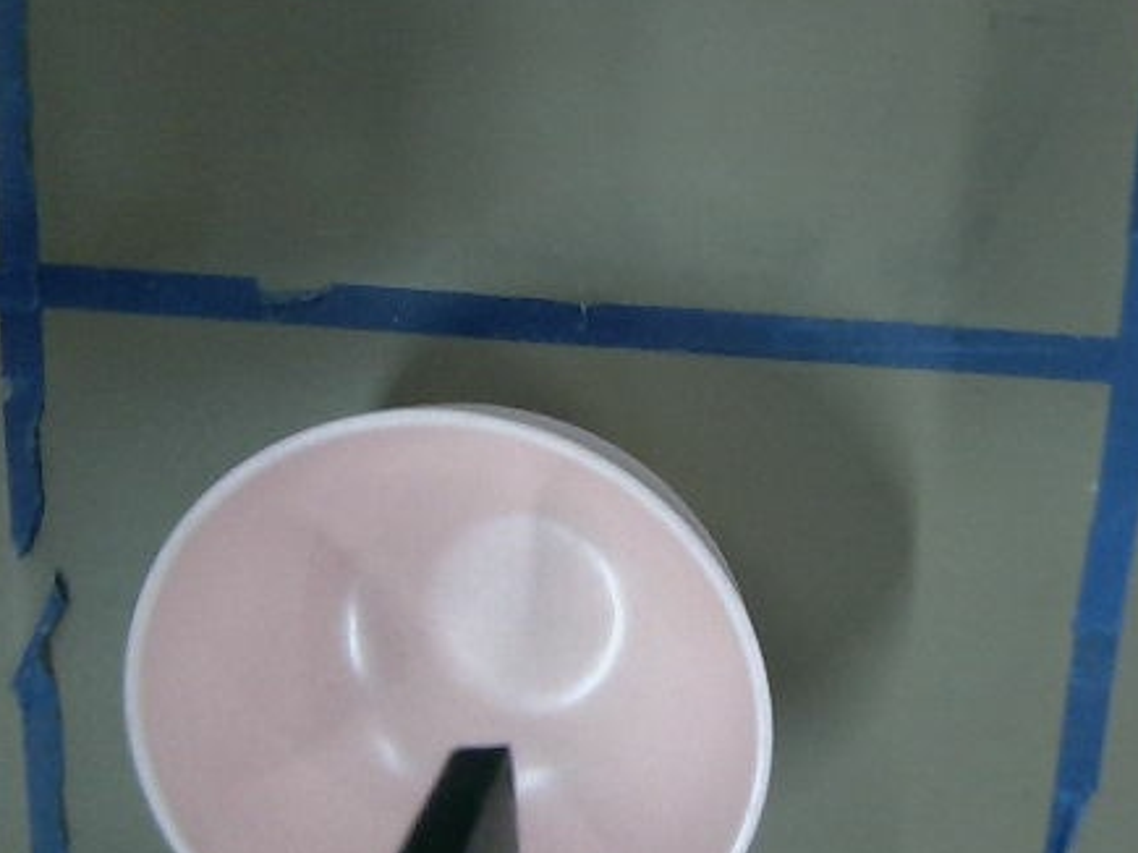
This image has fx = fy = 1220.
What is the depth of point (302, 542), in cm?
24.9
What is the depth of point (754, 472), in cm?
26.4
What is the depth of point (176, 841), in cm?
23.0
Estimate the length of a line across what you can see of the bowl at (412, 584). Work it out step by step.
Actual span ≈ 11.8 cm
Edge pixels: (133, 627), (770, 732)
Span in the image = √((770 − 133)² + (732 − 627)²) = 646 px
